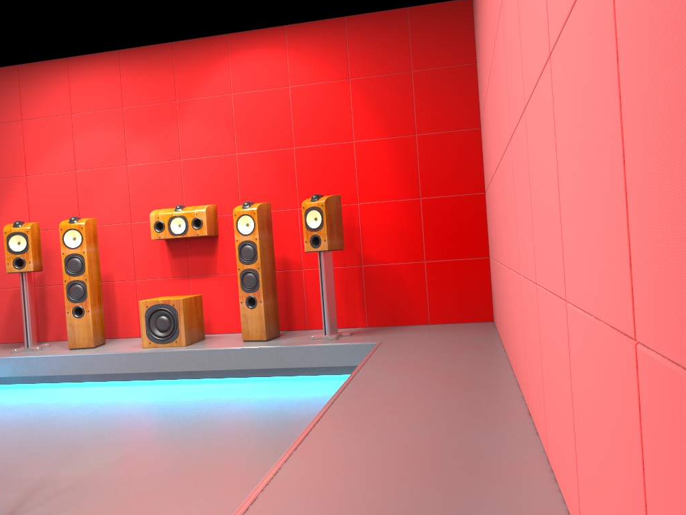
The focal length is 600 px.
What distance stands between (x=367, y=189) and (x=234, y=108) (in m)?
1.32

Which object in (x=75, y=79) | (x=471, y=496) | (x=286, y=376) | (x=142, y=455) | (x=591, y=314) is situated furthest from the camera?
(x=75, y=79)

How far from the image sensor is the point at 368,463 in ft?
5.87

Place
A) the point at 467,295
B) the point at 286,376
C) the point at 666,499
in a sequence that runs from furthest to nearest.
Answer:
the point at 467,295
the point at 286,376
the point at 666,499

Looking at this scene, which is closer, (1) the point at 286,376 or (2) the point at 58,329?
(1) the point at 286,376

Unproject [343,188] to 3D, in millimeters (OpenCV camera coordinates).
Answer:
(3, -556, 4863)

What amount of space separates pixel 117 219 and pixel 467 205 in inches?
118

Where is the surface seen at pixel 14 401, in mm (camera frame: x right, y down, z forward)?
(-2280, 998, 4183)

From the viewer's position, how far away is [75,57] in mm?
5299

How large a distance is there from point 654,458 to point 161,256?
16.1 feet

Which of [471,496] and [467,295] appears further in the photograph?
[467,295]

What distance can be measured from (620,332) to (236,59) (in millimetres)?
4719

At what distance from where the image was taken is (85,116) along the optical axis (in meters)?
5.30

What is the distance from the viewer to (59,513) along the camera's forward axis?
86.6 inches

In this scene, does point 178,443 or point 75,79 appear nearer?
point 178,443

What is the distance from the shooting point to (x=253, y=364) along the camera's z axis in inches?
166

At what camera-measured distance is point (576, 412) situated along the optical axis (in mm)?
1188

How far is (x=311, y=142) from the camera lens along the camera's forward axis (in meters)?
4.90

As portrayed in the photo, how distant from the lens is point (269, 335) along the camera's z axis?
178 inches

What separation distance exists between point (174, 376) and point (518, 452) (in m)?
3.31

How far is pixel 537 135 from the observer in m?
1.48

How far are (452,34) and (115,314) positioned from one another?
3.66 meters

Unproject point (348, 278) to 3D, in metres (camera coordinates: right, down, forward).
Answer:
(0.04, 0.17, 4.87)
